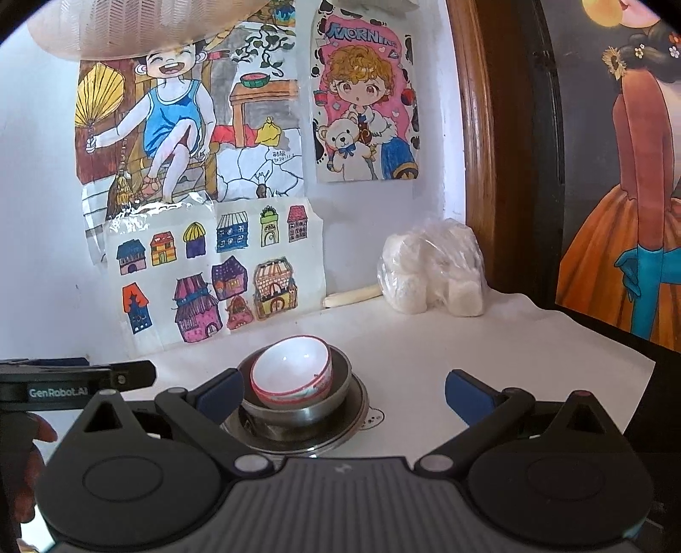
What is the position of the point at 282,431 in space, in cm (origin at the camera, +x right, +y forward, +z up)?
(-6.0, 28.3, -13.3)

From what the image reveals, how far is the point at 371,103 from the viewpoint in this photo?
536 mm

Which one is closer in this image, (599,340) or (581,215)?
(599,340)

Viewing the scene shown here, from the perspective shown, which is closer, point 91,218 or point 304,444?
point 304,444

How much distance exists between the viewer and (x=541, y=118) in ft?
1.960

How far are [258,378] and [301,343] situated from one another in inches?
2.46

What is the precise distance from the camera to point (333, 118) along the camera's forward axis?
1.662 ft

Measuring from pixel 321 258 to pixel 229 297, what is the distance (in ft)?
0.597

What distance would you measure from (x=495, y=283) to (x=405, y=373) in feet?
1.321

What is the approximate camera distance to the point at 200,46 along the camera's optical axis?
0.340 meters

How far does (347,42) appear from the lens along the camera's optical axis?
0.465m

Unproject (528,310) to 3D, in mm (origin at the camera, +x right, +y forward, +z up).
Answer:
(347, 522, -29)

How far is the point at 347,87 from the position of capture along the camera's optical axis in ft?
1.641

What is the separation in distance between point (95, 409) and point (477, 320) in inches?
21.54

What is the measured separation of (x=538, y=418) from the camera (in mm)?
73

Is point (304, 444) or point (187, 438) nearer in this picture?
point (187, 438)

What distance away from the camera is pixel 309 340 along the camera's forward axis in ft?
1.130

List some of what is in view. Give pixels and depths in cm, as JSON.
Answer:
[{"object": "metal plate", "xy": [298, 438], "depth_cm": 27.7}, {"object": "metal bowl", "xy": [299, 414], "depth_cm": 26.9}]
